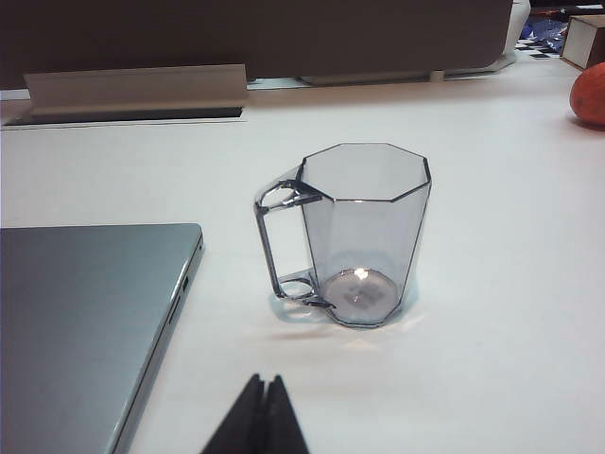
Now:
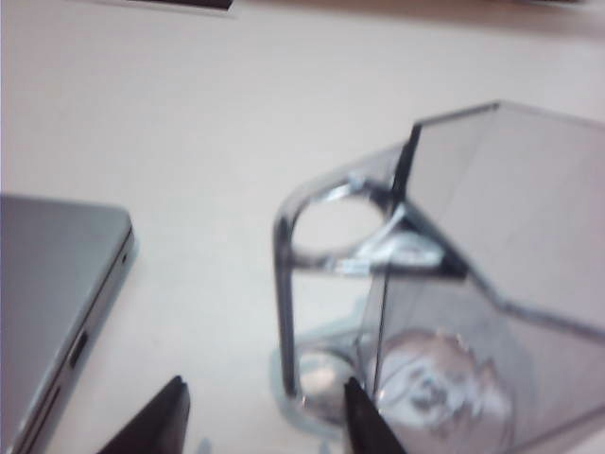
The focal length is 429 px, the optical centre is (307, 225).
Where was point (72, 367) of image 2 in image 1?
[183, 291]
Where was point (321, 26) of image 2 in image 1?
[305, 116]
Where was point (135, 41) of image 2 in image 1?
[183, 143]
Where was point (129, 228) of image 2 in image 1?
[201, 233]
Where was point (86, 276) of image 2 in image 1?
[184, 252]
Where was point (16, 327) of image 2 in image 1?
[155, 274]
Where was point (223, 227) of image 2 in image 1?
[251, 232]
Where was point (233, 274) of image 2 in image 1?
[259, 252]
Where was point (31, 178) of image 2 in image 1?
[139, 221]
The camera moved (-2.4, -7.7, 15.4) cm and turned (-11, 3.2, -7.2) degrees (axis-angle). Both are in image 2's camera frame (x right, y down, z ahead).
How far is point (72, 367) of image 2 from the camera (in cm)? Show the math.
In image 1: (183, 291)
Lens distortion: small
Corrected for the turn = (183, 291) rotated by (11, -3.2, 7.2) degrees = (155, 191)
Parallax in y = 191 - 367 = -176 px
Pixels from centre = 191 - 225 = -34 px
Depth = (focal length × move down - pixels from centre × move ahead) / parallax = (429 × (-7.7) - (-34) × 15.4) / (-176) = (-3303.3 - (-523.6)) / (-176) = -2779.7 / (-176) = 15.8 cm
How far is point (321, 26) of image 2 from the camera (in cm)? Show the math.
In image 1: (305, 116)
Lens distortion: small
Corrected for the turn = (305, 116) rotated by (11, -3.2, 7.2) degrees = (300, 22)
Parallax in x = 300 - 321 = -21 px
Pixels from centre = 300 - 307 = -7 px
Depth = (focal length × move right - pixels from centre × move ahead) / parallax = (429 × (-2.4) - (-7) × 15.4) / (-21) = (-1029.6 - (-107.8)) / (-21) = -921.8 / (-21) = 43.9 cm
